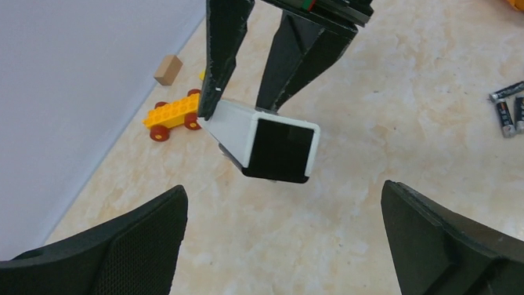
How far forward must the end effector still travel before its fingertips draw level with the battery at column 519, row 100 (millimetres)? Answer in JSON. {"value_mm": 173}
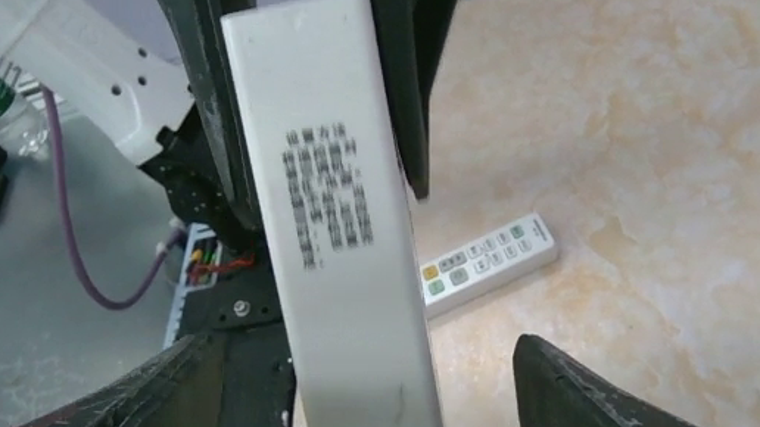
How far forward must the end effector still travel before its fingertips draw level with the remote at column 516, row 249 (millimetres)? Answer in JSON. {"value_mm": 220}
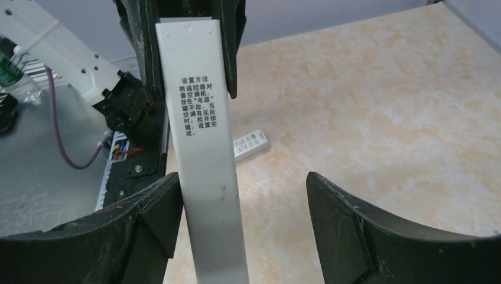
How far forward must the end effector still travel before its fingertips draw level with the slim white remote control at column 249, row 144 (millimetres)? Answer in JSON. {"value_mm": 224}
